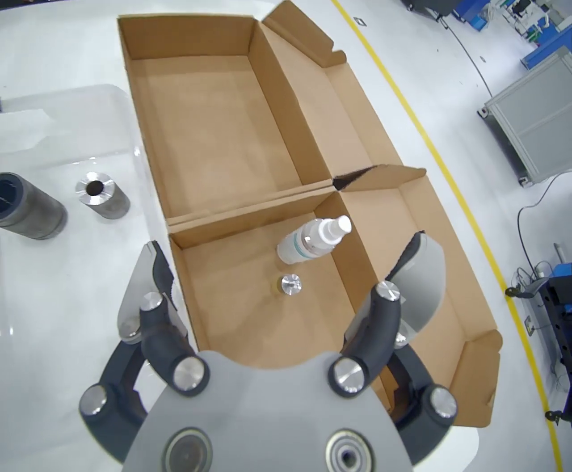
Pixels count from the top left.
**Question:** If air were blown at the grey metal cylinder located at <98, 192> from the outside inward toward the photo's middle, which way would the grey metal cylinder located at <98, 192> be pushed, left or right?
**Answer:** right

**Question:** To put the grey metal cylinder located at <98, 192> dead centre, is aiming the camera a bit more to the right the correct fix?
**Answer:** no

